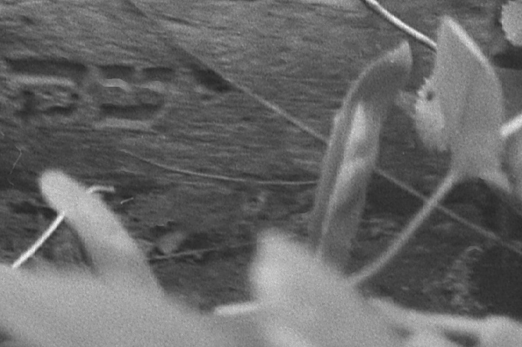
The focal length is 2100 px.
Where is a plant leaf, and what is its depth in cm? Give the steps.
Position in the image: (355, 155)
Edge pixels: (321, 257), (393, 49)
Apparent size = sqrt((393 - 321)^2 + (257 - 49)^2) = 220 px
Actual size ≈ 10.0 cm
Depth = focal length * actual size / apparent size = 2100 * 10.0 / 220 = 95.5 cm
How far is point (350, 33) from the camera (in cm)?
119.7
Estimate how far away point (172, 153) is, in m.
1.225
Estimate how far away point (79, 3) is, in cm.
119.8
